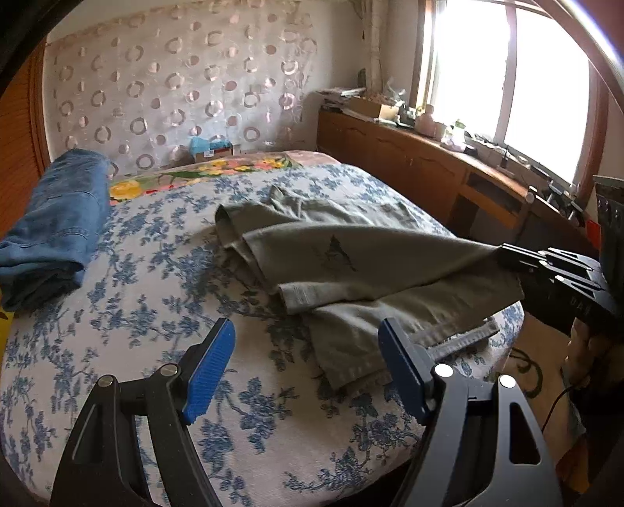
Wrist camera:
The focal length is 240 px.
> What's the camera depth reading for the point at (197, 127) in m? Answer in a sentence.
The range from the camera to the point at (197, 127) is 1.511 m.
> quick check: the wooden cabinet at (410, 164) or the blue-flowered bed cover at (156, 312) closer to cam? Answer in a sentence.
The nearer to the camera, of the wooden cabinet at (410, 164) and the blue-flowered bed cover at (156, 312), is the blue-flowered bed cover.
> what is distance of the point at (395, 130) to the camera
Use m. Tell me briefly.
The point at (395, 130) is at a depth of 1.325 m.
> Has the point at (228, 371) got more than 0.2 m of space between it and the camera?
nope
